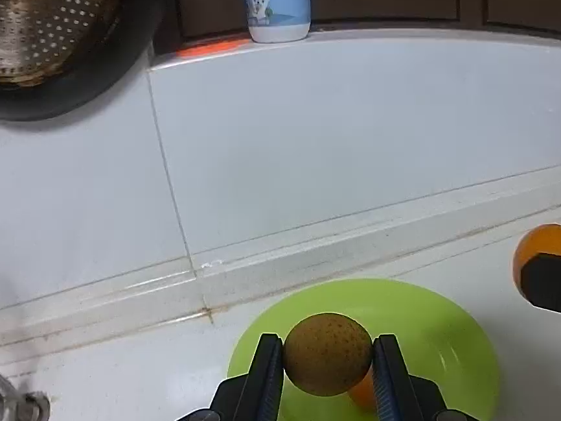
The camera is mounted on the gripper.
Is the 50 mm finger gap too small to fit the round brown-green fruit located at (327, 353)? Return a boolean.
false
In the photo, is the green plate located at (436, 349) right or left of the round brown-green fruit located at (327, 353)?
right
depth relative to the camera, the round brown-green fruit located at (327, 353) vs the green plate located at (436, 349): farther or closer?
closer
